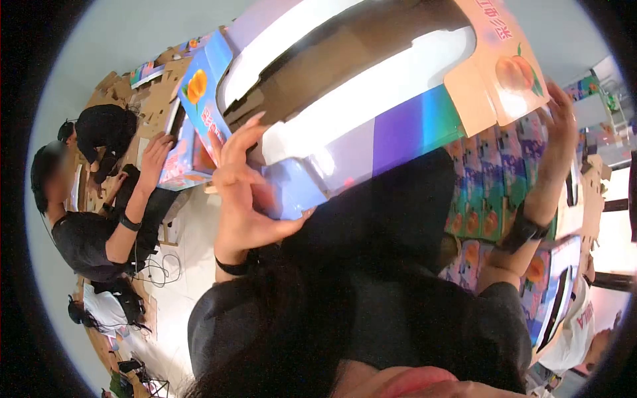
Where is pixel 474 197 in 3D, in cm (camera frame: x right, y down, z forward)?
(47.8, 0.3, 57.8)

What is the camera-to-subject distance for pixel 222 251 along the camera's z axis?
225 millimetres

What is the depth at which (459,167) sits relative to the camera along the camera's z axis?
675 mm

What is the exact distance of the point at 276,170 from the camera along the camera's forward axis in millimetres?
200

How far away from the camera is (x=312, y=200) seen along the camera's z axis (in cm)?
20.4

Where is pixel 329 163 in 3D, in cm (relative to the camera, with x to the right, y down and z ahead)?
(-0.5, -3.1, 19.2)

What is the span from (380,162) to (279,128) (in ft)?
0.33

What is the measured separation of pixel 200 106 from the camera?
0.641ft

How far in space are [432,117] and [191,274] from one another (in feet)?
4.06

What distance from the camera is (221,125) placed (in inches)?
7.88

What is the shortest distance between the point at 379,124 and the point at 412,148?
37 mm

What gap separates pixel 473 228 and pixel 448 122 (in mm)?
598

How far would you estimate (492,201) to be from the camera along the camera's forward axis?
1.584ft

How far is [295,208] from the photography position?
0.710 feet

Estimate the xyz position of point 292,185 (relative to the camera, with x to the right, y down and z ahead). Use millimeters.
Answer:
(-43, -11, 202)

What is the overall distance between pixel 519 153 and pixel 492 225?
0.23 metres

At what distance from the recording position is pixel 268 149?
7.70 inches
